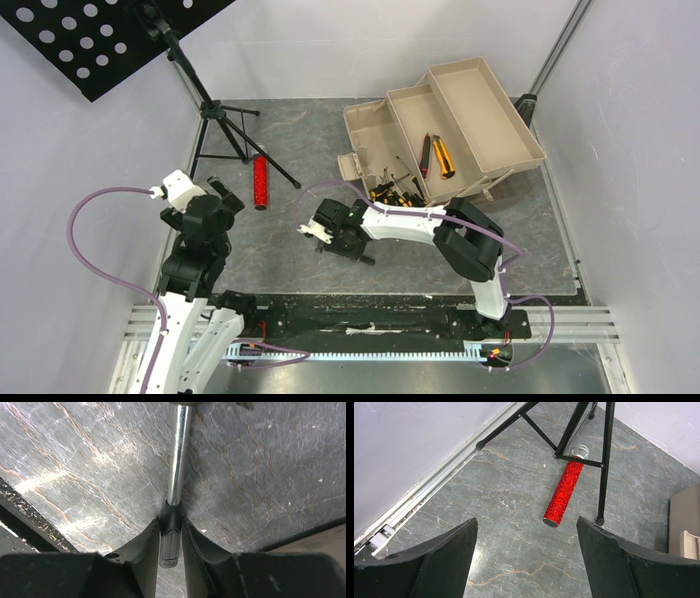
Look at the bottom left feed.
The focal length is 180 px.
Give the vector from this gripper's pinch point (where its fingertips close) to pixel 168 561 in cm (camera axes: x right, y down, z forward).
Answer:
(-0.3, 3.7, 0.9)

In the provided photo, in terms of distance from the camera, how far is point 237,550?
17.1cm

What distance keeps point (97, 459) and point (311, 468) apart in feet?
0.487

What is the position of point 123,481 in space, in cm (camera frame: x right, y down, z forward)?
(-3.5, -1.4, 12.7)

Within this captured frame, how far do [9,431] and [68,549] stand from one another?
119 mm

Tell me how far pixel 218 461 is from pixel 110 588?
0.330 feet

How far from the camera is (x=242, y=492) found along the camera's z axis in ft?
0.442

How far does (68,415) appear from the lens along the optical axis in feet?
0.327

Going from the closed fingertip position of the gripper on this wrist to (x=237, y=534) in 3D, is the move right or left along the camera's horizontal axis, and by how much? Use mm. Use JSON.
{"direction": "right", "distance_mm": 62}

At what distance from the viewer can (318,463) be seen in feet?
0.397

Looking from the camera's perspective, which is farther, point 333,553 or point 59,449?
point 333,553

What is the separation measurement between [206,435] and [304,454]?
6.8 cm

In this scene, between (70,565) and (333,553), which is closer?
(70,565)

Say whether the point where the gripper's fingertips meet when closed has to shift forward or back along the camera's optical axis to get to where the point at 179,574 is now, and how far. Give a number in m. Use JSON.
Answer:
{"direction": "forward", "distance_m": 0.053}

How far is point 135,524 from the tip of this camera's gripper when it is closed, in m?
0.031

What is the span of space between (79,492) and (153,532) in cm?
6.9

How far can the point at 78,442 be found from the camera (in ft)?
0.359

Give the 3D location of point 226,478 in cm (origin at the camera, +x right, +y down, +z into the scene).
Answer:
(4.0, -1.6, 12.7)

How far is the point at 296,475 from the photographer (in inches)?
4.96

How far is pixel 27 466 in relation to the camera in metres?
0.118

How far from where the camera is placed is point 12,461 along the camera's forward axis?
4.57 inches

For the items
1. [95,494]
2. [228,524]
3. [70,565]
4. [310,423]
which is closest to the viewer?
[70,565]

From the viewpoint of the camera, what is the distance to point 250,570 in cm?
3.1

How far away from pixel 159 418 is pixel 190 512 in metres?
0.075

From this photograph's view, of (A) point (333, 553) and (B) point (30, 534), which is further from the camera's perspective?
(B) point (30, 534)

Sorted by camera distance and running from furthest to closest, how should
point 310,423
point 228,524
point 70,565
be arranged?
point 228,524 → point 310,423 → point 70,565

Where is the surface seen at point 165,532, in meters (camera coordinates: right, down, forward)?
(-0.006, 0.026, 0.144)
